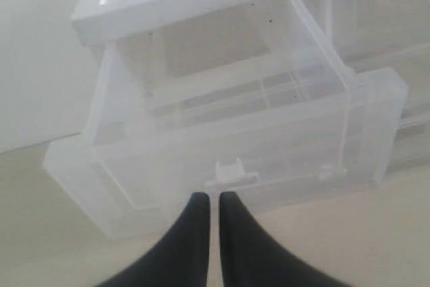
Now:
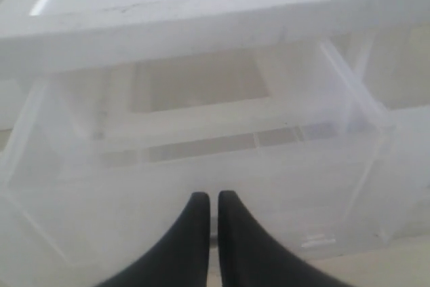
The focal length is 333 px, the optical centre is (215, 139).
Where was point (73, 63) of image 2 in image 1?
[131, 31]
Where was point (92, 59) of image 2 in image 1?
[142, 27]
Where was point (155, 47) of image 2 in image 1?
[182, 13]
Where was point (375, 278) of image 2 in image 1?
[386, 202]
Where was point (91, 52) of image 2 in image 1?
[141, 22]
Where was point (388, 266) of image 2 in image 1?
[397, 192]
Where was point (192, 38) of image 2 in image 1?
[205, 2]
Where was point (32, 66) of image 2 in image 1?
[105, 36]
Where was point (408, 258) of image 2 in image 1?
[415, 184]
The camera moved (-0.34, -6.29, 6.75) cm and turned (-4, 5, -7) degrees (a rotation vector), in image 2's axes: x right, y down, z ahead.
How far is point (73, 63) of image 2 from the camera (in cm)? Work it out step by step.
Same point in image 1: (131, 31)
Lens distortion: small
Without the rotation = (131, 31) rotated by (4, -5, 7) degrees = (113, -10)
Shift in y = -10 − 63 = -73 px
Pixels from centre = -10 − 139 = -149 px
Depth = (focal length × move down − pixels from centre × move ahead) ÷ shift = (333 × (-6.29) − (-149) × 6.75) ÷ (-73) = (-2094.57 − (-1005.75)) ÷ (-73) = -1088.82 ÷ (-73) = 14.9 cm
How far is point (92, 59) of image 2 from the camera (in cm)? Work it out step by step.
Same point in image 1: (142, 27)
Lens distortion: small
Without the rotation = (142, 27) rotated by (4, -5, 7) degrees = (125, -13)
Shift in y = -13 − 59 = -72 px
Pixels from centre = -13 − 139 = -152 px
Depth = (focal length × move down − pixels from centre × move ahead) ÷ shift = (333 × (-6.29) − (-152) × 6.75) ÷ (-72) = (-2094.57 − (-1026)) ÷ (-72) = -1068.57 ÷ (-72) = 14.8 cm
